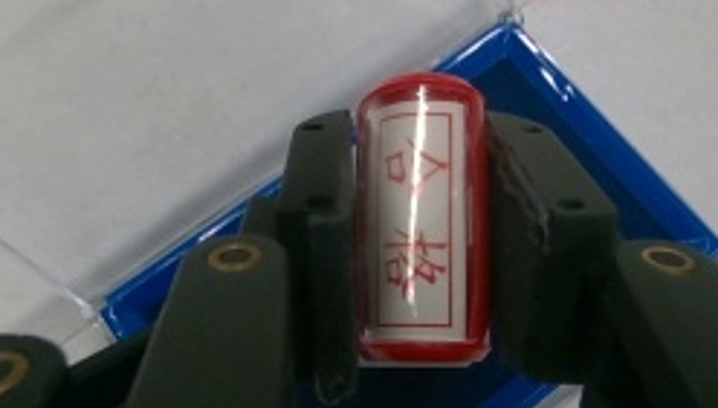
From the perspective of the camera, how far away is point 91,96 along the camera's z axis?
0.19 meters

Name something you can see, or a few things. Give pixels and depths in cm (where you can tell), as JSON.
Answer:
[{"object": "blue ink pad tray", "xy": [629, 189], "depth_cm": 15.8}, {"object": "red stamp", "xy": [421, 227], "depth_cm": 10.1}, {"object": "clear lid", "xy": [120, 68]}]

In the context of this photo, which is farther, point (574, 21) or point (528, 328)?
point (574, 21)

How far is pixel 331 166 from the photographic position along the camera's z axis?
97 mm

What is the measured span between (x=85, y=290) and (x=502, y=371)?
11.2cm

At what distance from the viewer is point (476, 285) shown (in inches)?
3.99

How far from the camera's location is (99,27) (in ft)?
0.64

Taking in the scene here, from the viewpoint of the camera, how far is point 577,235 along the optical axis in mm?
81

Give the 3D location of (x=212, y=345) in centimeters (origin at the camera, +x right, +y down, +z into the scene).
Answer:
(-1.5, 1.5, 6.5)

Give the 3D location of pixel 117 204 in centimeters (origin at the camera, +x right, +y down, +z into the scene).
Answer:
(-6.8, 0.0, 17.9)

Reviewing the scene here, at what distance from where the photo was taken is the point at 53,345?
6.8 cm

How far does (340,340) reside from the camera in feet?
0.29

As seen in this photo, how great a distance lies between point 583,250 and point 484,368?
0.239ft

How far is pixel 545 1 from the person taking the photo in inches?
7.59

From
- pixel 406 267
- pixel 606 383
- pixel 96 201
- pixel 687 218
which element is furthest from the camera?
pixel 96 201

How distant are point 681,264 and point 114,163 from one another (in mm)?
153

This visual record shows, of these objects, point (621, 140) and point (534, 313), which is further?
point (621, 140)
